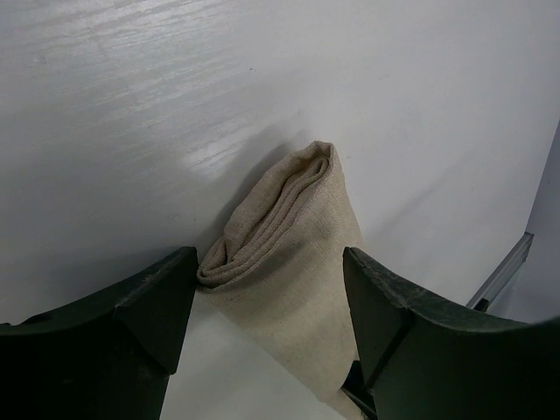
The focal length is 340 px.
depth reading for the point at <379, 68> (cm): 19.3
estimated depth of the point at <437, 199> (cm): 31.6
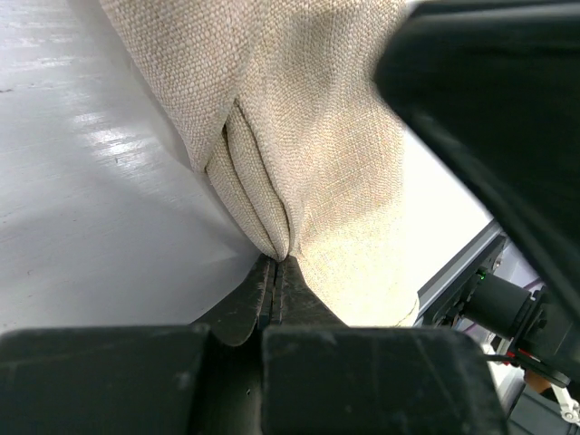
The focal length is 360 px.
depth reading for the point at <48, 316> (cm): 9.6
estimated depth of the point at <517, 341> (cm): 36.5
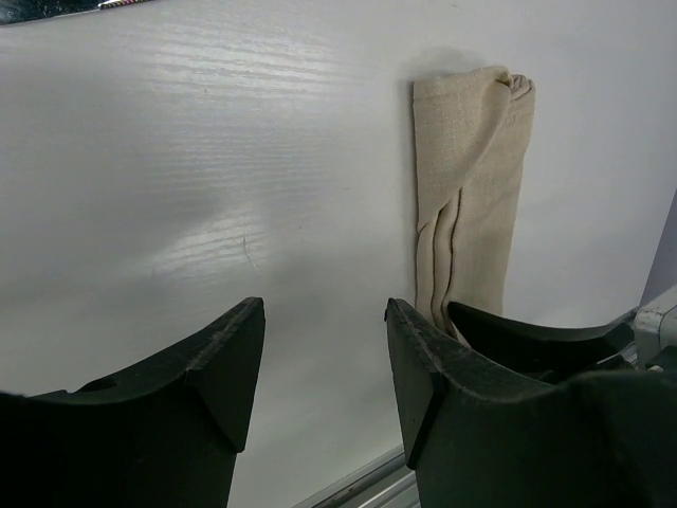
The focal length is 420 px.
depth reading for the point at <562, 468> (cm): 3.8
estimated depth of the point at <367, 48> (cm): 20.6
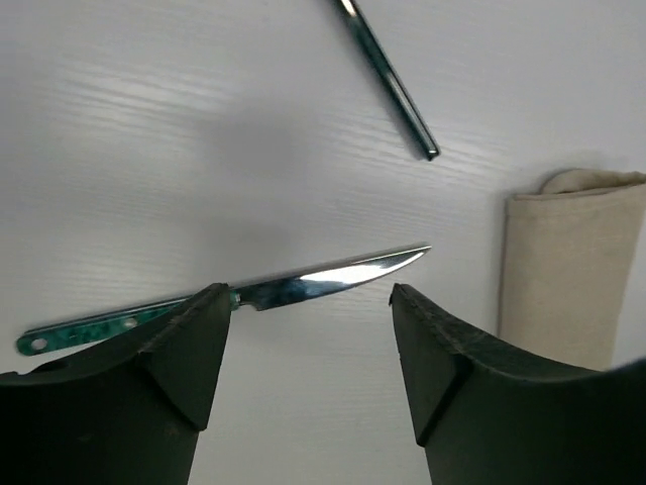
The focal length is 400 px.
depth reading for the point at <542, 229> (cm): 23.5
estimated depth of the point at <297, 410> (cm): 25.9
